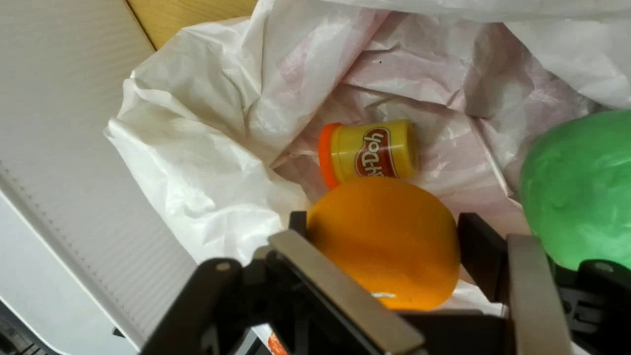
**Estimate depth: the surface at <84, 321>. Answer in centimetres. Format: JSON**
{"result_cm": 45.8}

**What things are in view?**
Gripper, orange rounded object, Play-Doh tub, green rounded object, white plastic bag

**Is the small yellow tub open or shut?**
The tub is shut with its lid on.

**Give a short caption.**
Gripper holding an orange object over a plastic bag

